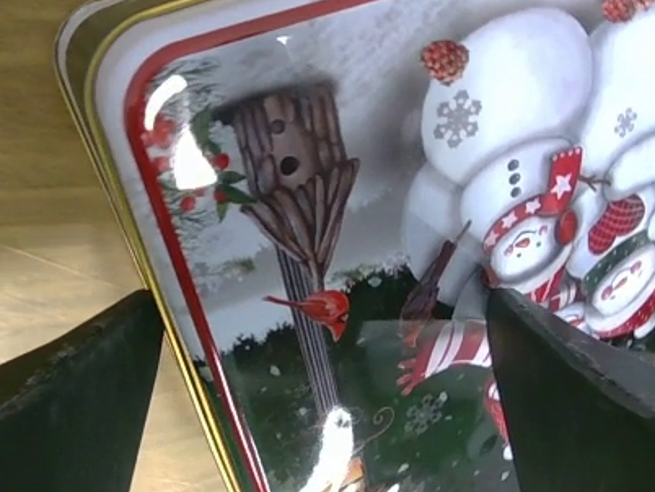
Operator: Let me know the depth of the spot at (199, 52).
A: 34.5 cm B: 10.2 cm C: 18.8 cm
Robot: B: 10.2 cm
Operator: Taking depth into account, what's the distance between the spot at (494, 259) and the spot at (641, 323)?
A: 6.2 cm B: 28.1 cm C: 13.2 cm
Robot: A: 6.2 cm
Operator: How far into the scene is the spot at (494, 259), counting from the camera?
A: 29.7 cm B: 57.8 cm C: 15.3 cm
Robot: C: 15.3 cm
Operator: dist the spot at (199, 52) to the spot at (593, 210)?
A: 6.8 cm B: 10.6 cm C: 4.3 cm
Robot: B: 10.6 cm
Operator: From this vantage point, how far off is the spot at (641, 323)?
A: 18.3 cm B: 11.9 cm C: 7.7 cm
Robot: A: 18.3 cm
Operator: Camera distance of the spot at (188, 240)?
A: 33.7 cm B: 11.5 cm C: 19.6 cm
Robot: B: 11.5 cm
